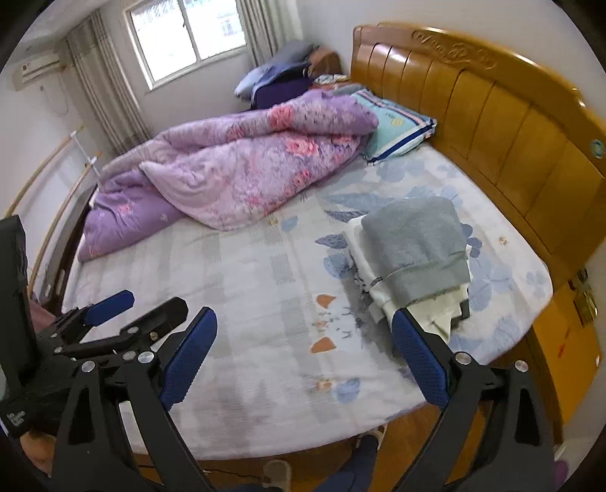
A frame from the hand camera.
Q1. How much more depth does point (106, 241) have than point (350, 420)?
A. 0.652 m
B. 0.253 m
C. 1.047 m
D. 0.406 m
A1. D

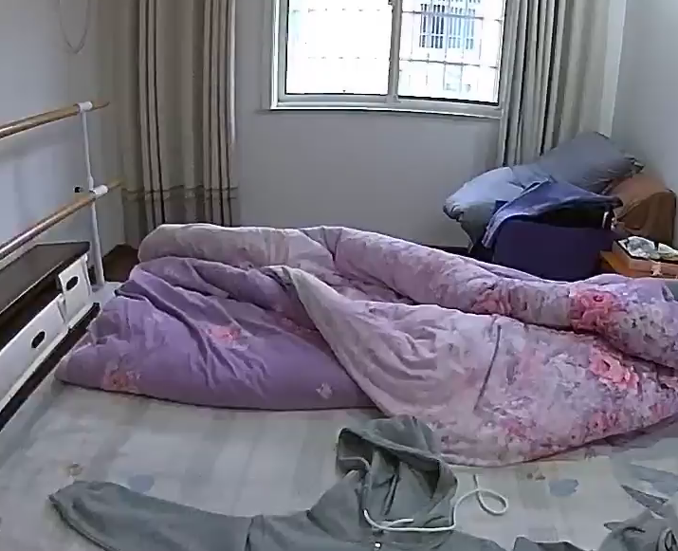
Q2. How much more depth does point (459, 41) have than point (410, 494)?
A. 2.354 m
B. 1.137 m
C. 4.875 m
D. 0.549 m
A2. A

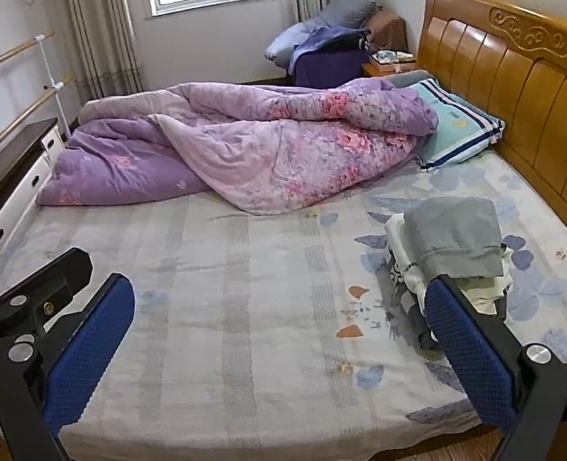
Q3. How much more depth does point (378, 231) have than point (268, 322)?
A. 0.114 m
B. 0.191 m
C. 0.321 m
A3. B

